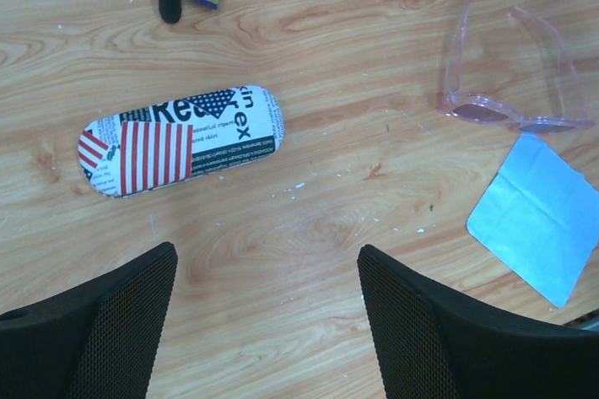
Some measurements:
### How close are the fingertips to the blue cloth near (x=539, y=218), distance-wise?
0.361 metres

